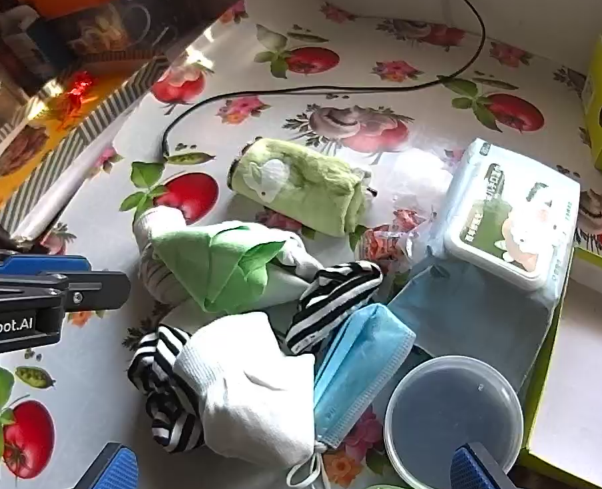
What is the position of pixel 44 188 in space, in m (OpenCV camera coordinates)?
(-0.311, -0.085, 0.434)

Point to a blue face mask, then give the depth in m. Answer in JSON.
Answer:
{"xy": [358, 370], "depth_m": 0.211}

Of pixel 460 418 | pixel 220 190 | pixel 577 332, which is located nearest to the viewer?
pixel 460 418

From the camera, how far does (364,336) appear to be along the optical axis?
0.701 feet

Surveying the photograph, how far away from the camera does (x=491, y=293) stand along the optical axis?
0.21 m

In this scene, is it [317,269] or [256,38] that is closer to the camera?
[317,269]

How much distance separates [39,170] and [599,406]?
59.0cm

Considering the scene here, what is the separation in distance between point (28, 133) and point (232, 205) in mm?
448

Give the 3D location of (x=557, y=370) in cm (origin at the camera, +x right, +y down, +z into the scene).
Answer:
(17.5, 7.6, 22.9)

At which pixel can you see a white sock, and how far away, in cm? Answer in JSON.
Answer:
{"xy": [255, 390], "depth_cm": 19.1}

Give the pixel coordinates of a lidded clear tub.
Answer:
(451, 423)

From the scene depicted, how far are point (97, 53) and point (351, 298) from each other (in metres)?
0.63

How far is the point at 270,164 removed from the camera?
0.33 metres

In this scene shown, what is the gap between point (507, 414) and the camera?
0.17 metres

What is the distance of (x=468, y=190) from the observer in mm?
248

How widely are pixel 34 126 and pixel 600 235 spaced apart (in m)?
0.76

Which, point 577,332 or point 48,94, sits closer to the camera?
point 577,332

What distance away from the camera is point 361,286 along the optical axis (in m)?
0.24

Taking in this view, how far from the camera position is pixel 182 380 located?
0.22 meters

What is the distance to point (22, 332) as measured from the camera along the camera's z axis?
0.11 m

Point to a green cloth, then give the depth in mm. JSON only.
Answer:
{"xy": [225, 266], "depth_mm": 238}
